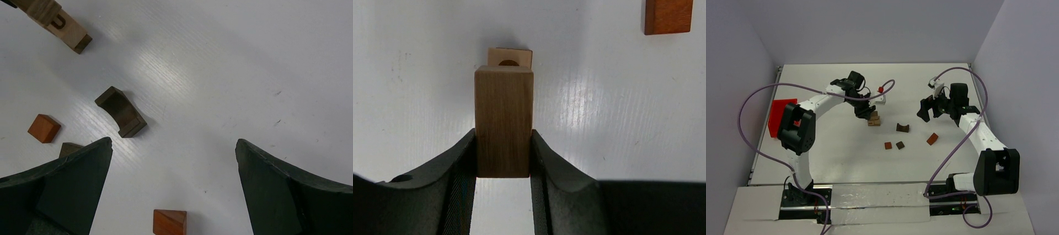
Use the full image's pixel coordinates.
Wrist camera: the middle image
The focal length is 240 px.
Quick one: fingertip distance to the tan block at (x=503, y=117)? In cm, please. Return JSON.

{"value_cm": 2.8}

